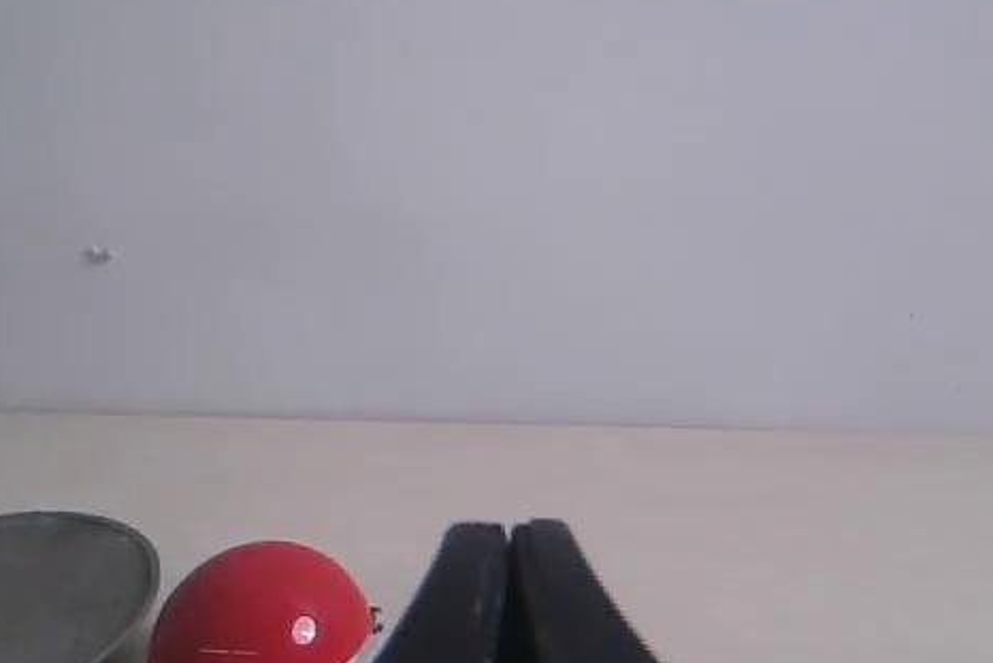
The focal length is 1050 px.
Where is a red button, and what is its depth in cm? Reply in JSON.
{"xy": [267, 619], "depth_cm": 42.2}
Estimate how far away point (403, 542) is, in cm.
58.9
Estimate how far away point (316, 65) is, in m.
0.671
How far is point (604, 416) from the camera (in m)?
0.722
